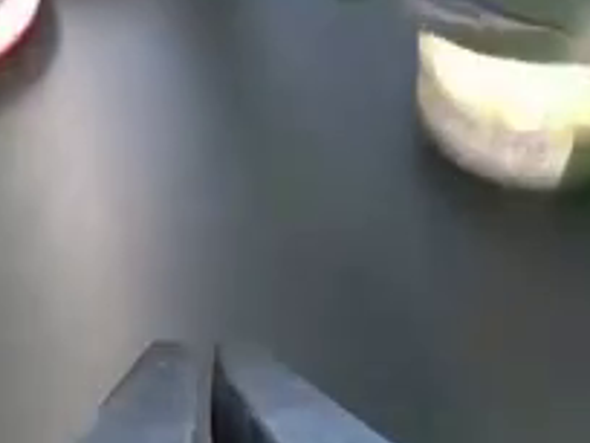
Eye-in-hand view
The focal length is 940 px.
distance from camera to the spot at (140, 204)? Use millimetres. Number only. 364
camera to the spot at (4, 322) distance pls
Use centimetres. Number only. 34.0
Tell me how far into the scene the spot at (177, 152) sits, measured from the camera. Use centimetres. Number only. 37.5
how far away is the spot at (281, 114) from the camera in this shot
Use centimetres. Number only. 38.3
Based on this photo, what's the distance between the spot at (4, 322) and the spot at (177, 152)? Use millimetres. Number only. 97
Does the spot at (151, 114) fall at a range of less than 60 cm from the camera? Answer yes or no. Yes
